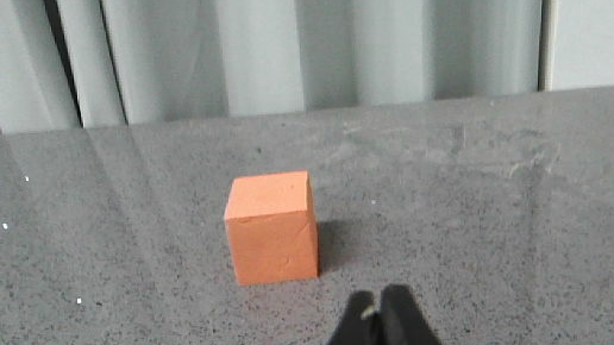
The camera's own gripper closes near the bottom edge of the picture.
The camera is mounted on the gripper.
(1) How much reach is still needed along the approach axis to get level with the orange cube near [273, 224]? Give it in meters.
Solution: 0.280 m more.
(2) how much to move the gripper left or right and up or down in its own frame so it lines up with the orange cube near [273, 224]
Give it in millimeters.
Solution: You'd move 79 mm left and 110 mm down.
